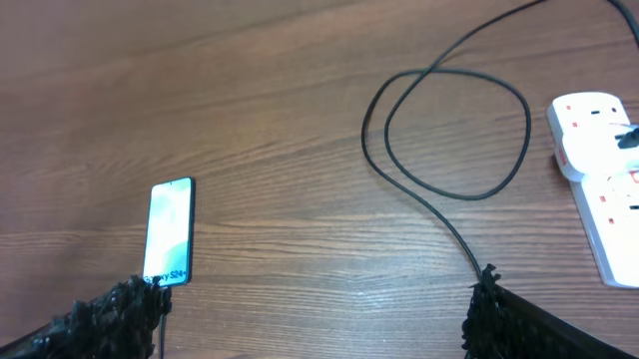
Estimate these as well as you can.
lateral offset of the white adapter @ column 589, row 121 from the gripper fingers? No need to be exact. right 12 in
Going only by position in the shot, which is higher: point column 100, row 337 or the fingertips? the fingertips
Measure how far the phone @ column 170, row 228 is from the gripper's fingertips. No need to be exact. 17 in
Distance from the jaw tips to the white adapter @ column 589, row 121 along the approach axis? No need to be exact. 11 in
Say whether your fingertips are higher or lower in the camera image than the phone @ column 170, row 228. lower
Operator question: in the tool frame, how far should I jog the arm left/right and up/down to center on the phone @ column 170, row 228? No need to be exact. left 8 in and down 7 in
